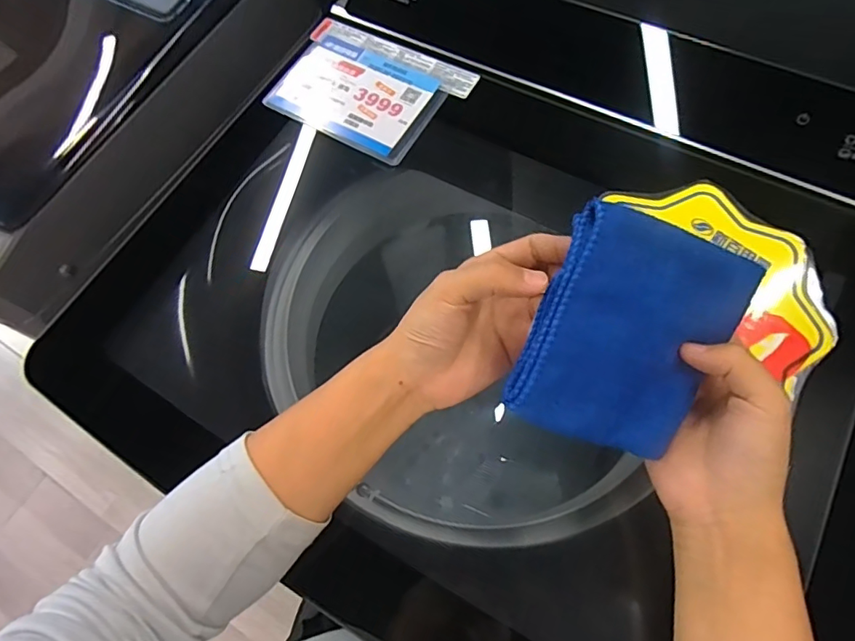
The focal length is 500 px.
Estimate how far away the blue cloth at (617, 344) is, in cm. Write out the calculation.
Edges: (677, 227), (586, 441)
True span ≈ 13.0 cm
Span in pixels = √((677 − 586)² + (441 − 227)²) = 233 px
Depth = focal length × true span / span in pixels = 500 × 13.0 / 233 = 27.9 cm
